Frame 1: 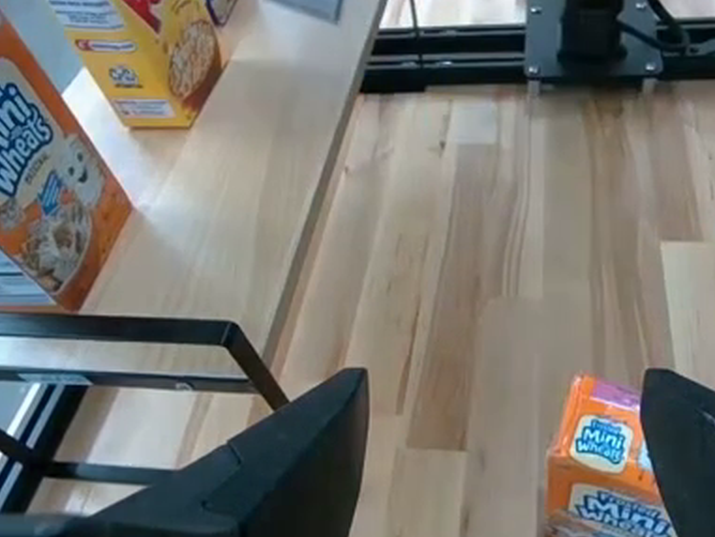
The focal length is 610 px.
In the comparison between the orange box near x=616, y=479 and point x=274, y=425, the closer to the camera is point x=274, y=425.
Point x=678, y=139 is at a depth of 49.3 cm.
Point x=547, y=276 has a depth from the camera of 43.6 cm.
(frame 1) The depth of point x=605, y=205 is 46.5 cm.
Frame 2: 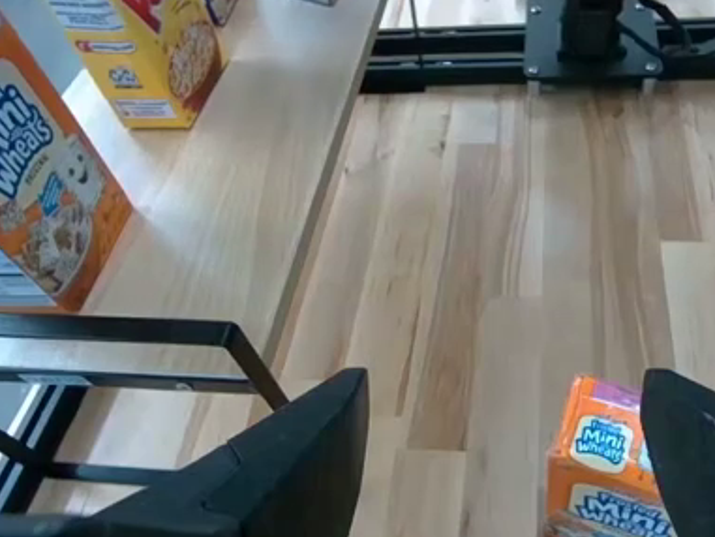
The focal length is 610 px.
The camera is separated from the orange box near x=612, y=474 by 22.3 cm.
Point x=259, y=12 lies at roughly 45.7 cm from the camera.
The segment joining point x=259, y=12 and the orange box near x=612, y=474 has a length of 39.0 cm.
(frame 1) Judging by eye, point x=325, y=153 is 34.5 cm from the camera.
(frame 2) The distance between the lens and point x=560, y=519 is 28.4 cm.
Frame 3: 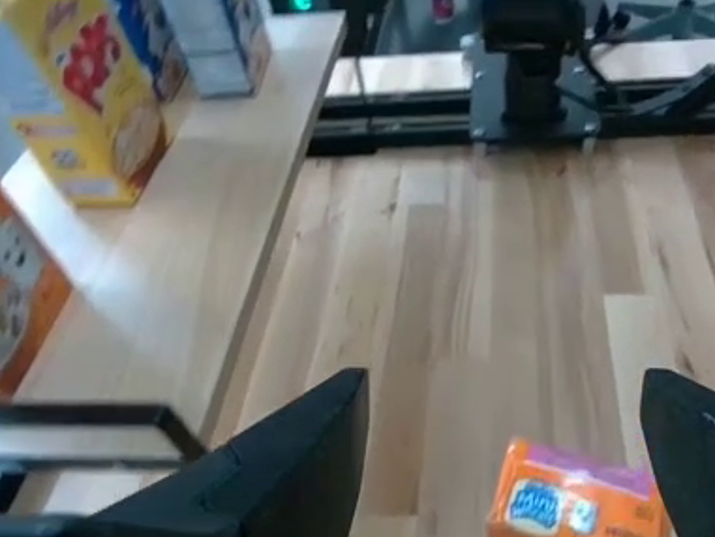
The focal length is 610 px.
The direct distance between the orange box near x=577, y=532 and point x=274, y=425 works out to 19.3 cm.
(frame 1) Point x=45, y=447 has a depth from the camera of 43.2 cm.
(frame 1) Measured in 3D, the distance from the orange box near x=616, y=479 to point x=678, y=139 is 37.7 cm.
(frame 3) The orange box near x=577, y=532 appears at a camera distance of 22.7 cm.
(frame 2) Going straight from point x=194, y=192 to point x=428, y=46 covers 37.8 cm.
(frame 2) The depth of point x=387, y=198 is 52.5 cm.
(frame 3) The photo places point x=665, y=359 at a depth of 40.3 cm.
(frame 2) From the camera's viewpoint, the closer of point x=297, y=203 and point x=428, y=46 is point x=297, y=203.
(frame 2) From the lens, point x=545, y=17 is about 60.1 cm away.
